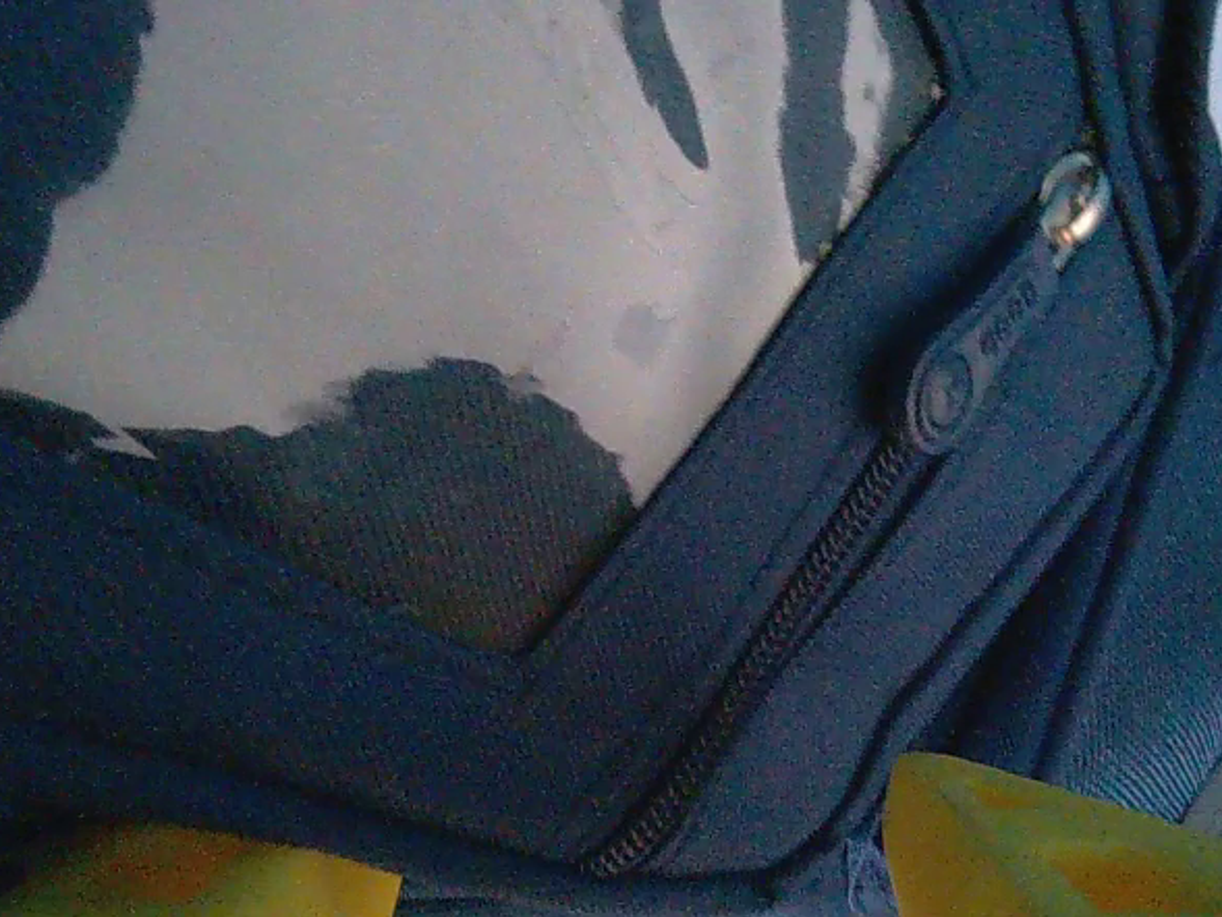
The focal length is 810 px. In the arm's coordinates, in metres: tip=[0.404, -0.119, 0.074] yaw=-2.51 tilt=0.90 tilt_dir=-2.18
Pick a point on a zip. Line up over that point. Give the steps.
Zip: pixel (961, 364)
Where the gripper would land: (617, 780)
Offset right in the image ≈ 0.047 m
Offset up in the image ≈ 0.047 m
Image right, in the arm's axes = (cos(yaw), sin(yaw)) = (cos(-2.51), sin(-2.51)) = (-0.807, -0.590)
Image up, in the arm's axes = (-sin(yaw), cos(yaw)) = (0.590, -0.807)
Move = offset right · image right + offset up · image up = 0.047 · (-0.807, -0.590) + 0.047 · (0.590, -0.807) = (-0.010, -0.066) m
New position = tip + move = (0.404, -0.119) + (-0.010, -0.066) = (0.394, -0.185) m
Length of the move = √((-0.010)² + (-0.066)²) = 0.067 m
Already lined up (within 0.02 m)? 0.067 ≥ 0.02, so no
